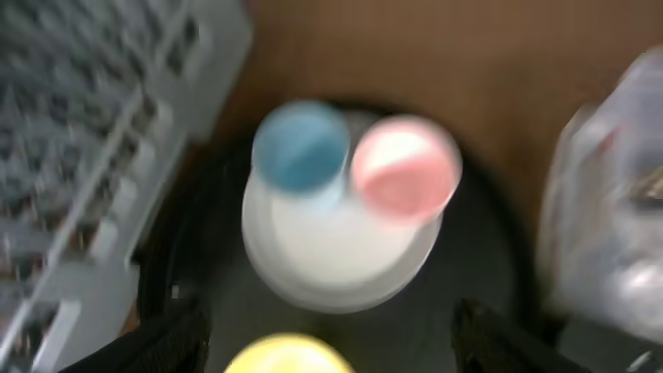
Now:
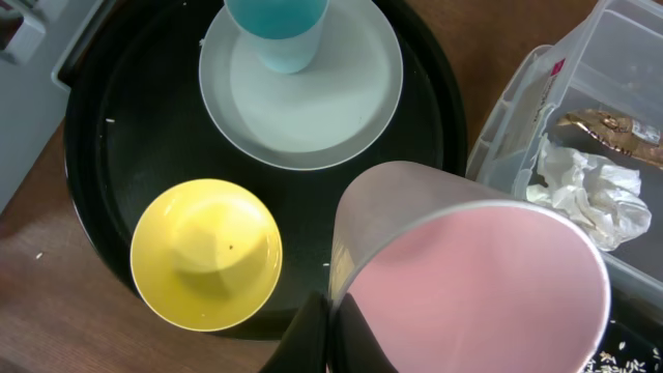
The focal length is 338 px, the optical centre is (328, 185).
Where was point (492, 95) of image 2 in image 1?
[543, 175]
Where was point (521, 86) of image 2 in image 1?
[573, 160]
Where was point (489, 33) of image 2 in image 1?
[517, 115]
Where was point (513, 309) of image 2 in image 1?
out of view
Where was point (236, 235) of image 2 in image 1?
out of view
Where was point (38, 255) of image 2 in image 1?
out of view
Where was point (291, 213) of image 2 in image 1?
[362, 353]
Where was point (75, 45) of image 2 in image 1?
[140, 230]
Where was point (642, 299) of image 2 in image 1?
out of view
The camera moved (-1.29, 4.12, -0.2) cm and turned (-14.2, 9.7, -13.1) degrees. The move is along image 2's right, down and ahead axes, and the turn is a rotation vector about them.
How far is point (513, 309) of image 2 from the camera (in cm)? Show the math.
Same point in image 1: out of view, so can't triangulate
Estimated depth ≈ 10.9 cm
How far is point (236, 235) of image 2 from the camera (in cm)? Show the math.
Same point in image 1: out of view, so can't triangulate
Estimated depth ≈ 31.1 cm
